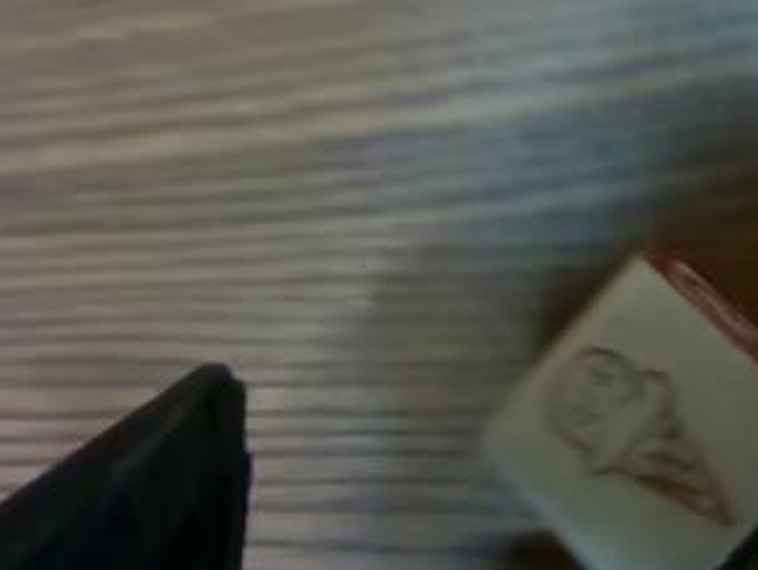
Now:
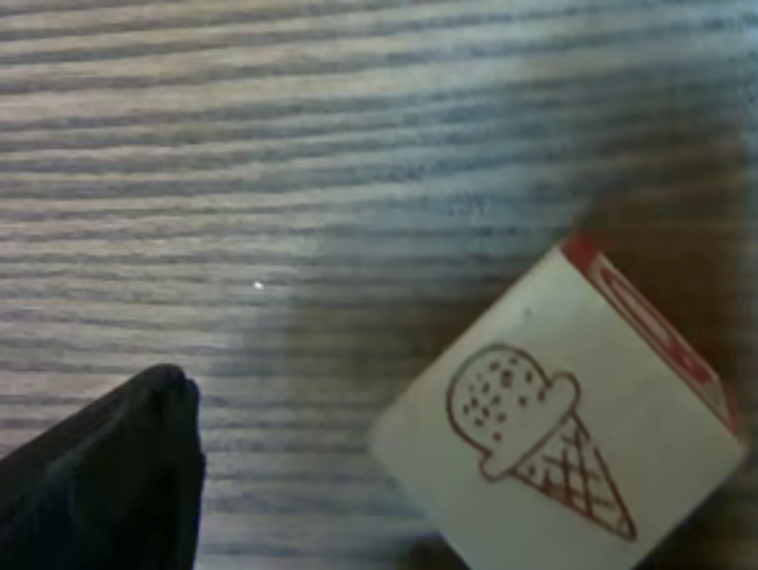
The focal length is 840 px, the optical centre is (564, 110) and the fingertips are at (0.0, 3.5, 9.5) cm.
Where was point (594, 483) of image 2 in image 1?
[691, 474]
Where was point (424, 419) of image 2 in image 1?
[528, 421]
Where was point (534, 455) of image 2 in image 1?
[633, 450]
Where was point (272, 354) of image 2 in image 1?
[376, 365]
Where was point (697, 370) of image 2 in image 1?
out of view
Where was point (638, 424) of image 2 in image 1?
[728, 417]
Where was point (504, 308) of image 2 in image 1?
[595, 314]
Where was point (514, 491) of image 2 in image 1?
[615, 484]
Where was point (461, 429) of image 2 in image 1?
[563, 429]
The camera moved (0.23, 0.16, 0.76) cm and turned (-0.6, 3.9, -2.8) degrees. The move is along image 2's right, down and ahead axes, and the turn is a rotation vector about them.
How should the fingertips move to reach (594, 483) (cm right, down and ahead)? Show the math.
In image 1: (691, 474)
Lens distortion: small, but the point shifts too little to triangulate reliably
Estimated depth ~ 8.5 cm
Right of the camera = (x - centre x) * depth / focal length = (594 - 564) * 8.5 / 840 = 0.3 cm
Down from the camera = (y - centre y) * depth / focal length = (483 - 110) * 8.5 / 840 = 3.8 cm
From the fingertips = (right, down, depth) - fingertips = (0.3, 3.8, 8.5) - (0.0, 3.5, 9.5) = (0.3, 0.3, -1.0) cm
Is that point where the fingertips would close? yes
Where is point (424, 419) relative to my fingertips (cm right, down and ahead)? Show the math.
In image 1: (528, 421)
Lens distortion: small
Corrected for the turn = (528, 421) rotated by (0.6, -3.9, 2.8) degrees = (456, 409)
Disparity in x = 456 - 424 = 32 px
Pixels from centre = 456 - 564 = -108 px
Depth = (focal length * move right - pixels from centre * move ahead) / disparity = (840 * 0.23 - (-108) * 0.76) / 32 = (193.2 - (-82.08)) / 32 = 275.28 / 32 = 8.6 cm
Right of the camera = (x - centre x) * depth / focal length = (424 - 564) * 8.6 / 840 = -1.4 cm
Down from the camera = (y - centre y) * depth / focal length = (419 - 110) * 8.6 / 840 = 3.2 cm
From the fingertips = (right, down, depth) - fingertips = (-1.4, 3.2, 8.6) - (0.0, 3.5, 9.5) = (-1.4, -0.3, -0.9) cm
Is that point where the fingertips would close? yes
